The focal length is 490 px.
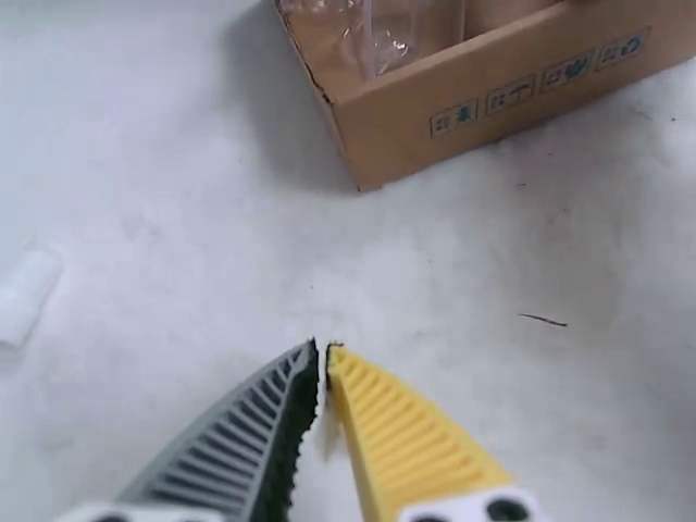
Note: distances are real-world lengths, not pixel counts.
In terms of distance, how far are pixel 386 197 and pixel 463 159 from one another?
0.033 metres

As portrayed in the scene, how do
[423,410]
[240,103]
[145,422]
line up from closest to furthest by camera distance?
[423,410], [145,422], [240,103]

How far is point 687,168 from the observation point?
170 millimetres

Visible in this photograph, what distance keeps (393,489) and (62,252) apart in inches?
7.40

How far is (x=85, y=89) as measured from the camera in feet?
0.835

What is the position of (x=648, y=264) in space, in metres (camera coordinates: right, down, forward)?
(0.097, 0.000, 0.159)

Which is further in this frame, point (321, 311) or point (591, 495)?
point (321, 311)

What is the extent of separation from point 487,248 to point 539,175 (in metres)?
0.035

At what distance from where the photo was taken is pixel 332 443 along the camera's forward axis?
0.500 feet

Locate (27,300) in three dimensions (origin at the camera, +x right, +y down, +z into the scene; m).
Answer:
(-0.127, 0.015, 0.195)

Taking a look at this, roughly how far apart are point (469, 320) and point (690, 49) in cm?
13.0

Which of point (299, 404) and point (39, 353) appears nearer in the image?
point (299, 404)

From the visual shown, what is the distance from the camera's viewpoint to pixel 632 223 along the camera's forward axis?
0.166 meters

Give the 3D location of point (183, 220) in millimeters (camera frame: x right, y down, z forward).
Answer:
(-70, -18, 206)

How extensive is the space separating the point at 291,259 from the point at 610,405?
116 mm

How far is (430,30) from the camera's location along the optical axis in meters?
0.217

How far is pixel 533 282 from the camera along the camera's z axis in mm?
164

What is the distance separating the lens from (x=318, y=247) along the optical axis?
7.39 inches

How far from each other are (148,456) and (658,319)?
0.172m

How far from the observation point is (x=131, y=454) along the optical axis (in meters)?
0.171

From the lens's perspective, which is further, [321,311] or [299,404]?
[321,311]

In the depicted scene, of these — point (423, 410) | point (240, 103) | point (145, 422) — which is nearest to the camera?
point (423, 410)

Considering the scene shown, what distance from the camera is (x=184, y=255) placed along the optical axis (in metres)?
0.199
